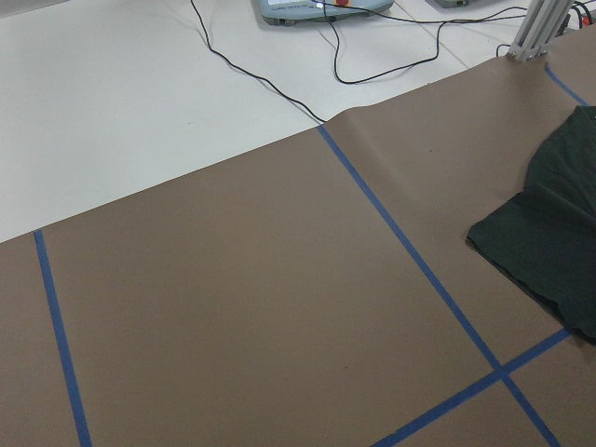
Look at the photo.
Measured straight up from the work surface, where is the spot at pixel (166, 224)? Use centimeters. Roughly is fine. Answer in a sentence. Its height is 0 cm.
